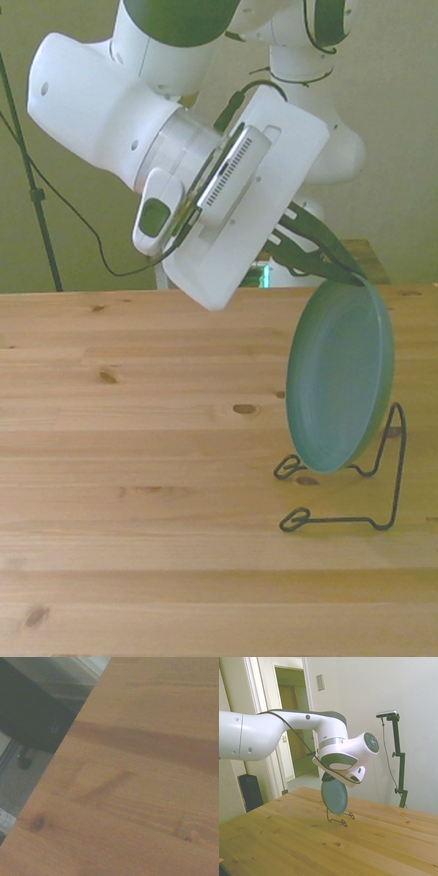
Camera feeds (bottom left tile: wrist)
Can you tell me whether the wooden tabletop at 160,794 or pixel 132,659 is closer to the camera?
Answer:
The wooden tabletop at 160,794.
Say which is more distant from the camera: pixel 91,792 or pixel 191,804.
Answer:
Pixel 91,792.
Compute the depth difference, pixel 81,685 minus pixel 106,792.
Answer:
162.7 cm.
